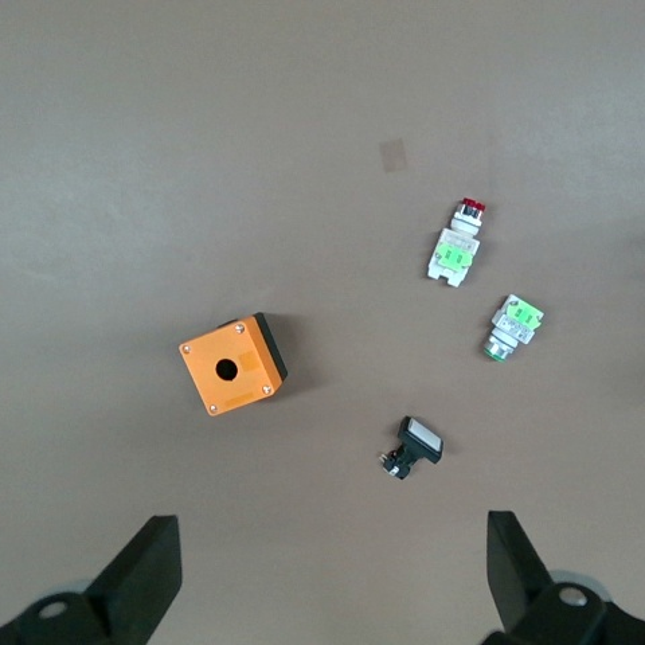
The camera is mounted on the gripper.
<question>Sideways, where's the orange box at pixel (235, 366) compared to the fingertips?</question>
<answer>Left 5 inches</answer>
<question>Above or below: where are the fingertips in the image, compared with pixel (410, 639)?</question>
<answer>Above</answer>
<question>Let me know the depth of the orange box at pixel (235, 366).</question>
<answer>Approx. 20 inches</answer>
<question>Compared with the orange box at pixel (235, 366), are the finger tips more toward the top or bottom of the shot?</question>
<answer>Bottom</answer>
